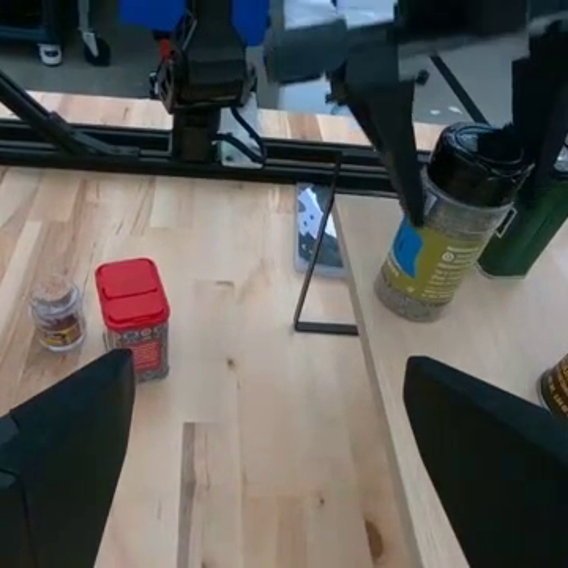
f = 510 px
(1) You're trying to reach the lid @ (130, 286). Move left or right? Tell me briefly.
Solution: Left, I think.
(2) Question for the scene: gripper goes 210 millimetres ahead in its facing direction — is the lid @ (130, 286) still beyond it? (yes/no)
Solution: yes
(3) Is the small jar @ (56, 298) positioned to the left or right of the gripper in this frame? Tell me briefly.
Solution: The small jar @ (56, 298)? left.
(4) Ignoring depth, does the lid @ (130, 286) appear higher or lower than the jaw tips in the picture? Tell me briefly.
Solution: In the picture, the lid @ (130, 286) appears higher than the jaw tips.
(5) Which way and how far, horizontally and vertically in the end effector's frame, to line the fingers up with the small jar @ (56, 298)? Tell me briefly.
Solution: Shift 143 millimetres left and 93 millimetres down.
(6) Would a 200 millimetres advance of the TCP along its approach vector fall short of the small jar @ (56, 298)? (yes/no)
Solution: yes
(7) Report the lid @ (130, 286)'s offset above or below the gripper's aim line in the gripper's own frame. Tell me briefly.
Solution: Move the gripper 78 millimetres down.
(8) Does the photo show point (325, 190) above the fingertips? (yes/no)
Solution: Yes.
